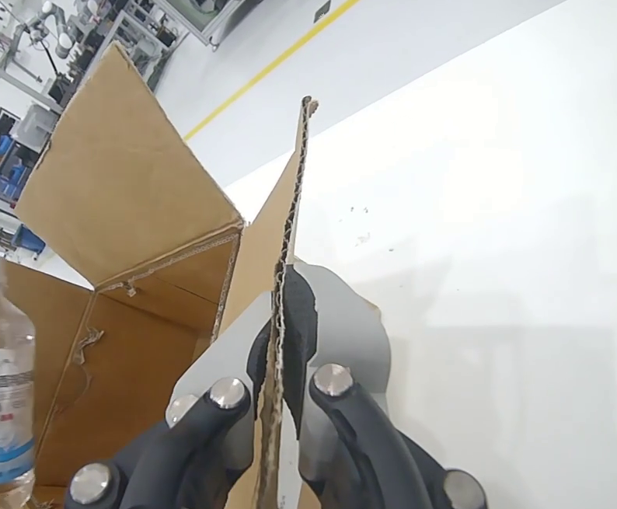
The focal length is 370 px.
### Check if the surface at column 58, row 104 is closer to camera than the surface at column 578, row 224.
No.

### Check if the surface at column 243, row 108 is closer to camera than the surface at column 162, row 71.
Yes.

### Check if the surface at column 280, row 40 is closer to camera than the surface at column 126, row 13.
Yes.

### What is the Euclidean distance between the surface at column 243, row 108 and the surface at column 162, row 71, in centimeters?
300 cm.

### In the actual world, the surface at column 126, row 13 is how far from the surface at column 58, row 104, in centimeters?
146 cm.

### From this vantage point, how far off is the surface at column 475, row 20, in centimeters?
134 cm.

